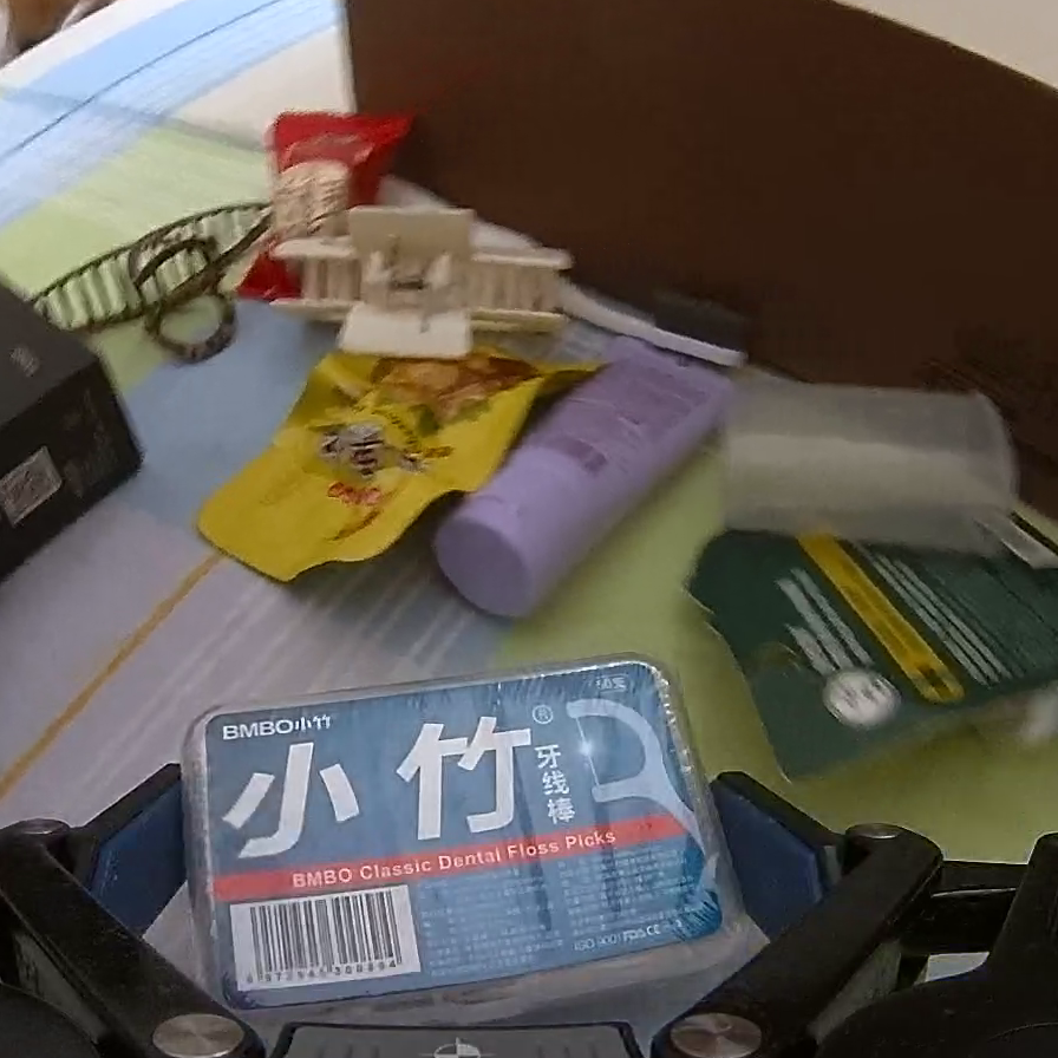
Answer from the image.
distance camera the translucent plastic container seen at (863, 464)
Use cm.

19.4 cm.

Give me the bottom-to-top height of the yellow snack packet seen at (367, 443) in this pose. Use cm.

3.2 cm.

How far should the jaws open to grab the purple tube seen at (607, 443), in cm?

3.0 cm.

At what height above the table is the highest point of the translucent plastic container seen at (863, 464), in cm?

4.0 cm.

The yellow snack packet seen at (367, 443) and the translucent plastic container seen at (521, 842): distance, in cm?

12.7 cm.

